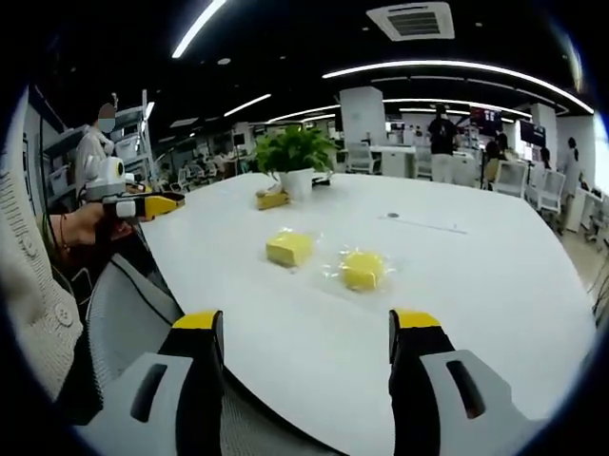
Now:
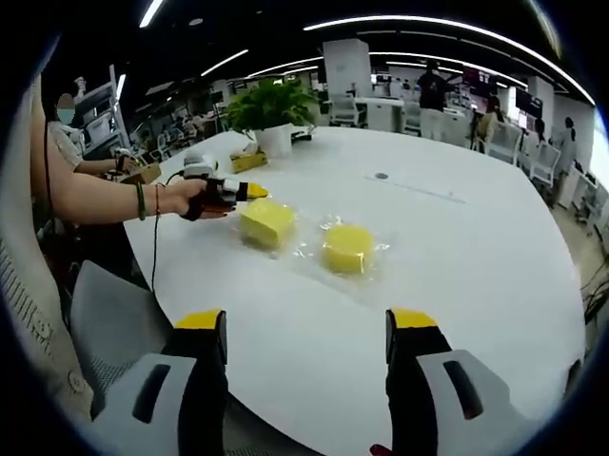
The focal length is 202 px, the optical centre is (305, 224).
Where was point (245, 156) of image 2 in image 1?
[269, 194]
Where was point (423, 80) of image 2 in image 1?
[434, 125]
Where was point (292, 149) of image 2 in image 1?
[312, 192]
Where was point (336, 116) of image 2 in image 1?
[352, 165]
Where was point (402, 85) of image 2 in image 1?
[415, 132]
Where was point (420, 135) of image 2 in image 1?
[431, 180]
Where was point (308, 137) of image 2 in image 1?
[327, 182]
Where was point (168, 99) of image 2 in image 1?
[191, 134]
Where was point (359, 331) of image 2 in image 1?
[372, 335]
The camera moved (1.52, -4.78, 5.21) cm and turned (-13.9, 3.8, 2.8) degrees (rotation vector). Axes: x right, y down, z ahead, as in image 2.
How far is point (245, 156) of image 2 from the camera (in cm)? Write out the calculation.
Same point in image 1: (269, 194)
Lens distortion: too large to triangulate
Depth ≈ 68.0 cm
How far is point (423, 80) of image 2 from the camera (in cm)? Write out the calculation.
Same point in image 1: (434, 125)
Lens distortion: too large to triangulate
Depth ≈ 177.8 cm
